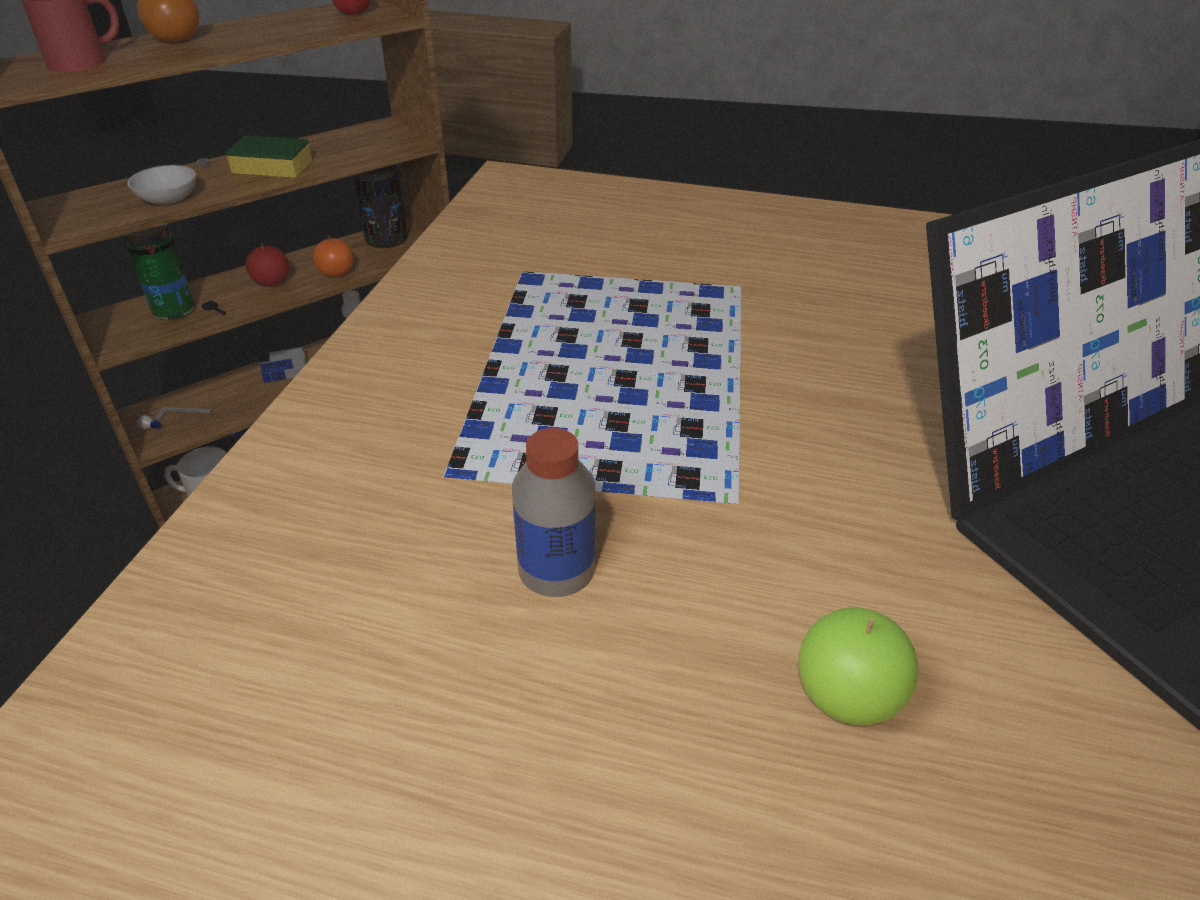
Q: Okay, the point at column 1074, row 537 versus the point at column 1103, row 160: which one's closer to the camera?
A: the point at column 1074, row 537
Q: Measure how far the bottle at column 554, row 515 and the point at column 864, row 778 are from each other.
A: 0.22 m
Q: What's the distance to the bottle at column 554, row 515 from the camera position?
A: 0.51 m
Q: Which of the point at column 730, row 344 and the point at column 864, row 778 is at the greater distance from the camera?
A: the point at column 730, row 344
